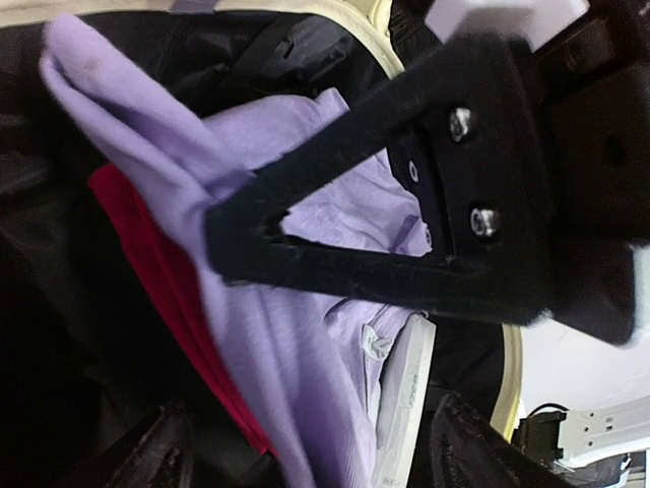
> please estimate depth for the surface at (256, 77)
Estimated at 10.5 inches.
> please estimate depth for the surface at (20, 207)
Estimated at 5.5 inches.
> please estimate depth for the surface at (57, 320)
Estimated at 5.7 inches.
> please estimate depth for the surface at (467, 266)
Estimated at 2.8 inches.
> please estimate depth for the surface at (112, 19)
Estimated at 4.9 inches.
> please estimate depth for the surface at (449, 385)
Estimated at 12.1 inches.
